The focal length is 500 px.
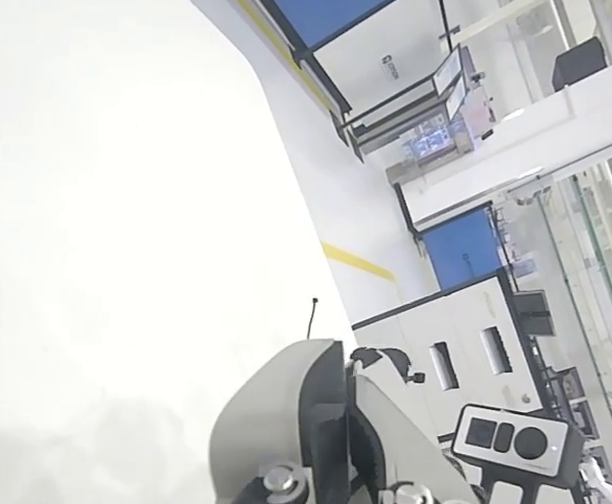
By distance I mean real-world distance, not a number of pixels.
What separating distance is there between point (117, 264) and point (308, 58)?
9.536 feet

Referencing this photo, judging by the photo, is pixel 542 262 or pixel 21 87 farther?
pixel 542 262

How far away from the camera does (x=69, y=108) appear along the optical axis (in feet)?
1.074

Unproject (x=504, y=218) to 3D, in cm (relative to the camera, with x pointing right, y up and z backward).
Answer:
(196.9, 31.5, -473.4)

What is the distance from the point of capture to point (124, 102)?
0.384 metres

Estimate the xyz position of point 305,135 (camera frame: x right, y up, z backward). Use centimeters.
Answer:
(1.0, 58.2, -272.5)

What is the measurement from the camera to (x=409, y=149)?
448.3 cm

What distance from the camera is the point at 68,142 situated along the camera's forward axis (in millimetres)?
312

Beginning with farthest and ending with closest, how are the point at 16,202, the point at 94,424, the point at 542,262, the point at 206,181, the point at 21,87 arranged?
the point at 542,262 → the point at 206,181 → the point at 21,87 → the point at 16,202 → the point at 94,424

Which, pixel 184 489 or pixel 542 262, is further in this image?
pixel 542 262

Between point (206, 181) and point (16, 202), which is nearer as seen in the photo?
point (16, 202)

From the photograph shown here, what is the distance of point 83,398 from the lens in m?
0.227

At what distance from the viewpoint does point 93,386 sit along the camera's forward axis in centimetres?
23.6

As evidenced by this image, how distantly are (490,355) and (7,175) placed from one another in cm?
108.0

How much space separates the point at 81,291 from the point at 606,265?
16.525 feet

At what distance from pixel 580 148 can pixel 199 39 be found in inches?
142.92

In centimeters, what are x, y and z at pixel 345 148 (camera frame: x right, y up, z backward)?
(28.4, 67.1, -350.8)

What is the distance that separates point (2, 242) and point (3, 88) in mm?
94

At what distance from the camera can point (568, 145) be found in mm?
3555

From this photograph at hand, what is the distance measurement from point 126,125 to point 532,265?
4839 millimetres

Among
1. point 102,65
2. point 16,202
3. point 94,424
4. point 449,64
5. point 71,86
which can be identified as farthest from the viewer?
point 449,64

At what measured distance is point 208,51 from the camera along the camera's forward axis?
22.21 inches

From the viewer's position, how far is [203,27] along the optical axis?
22.61 inches
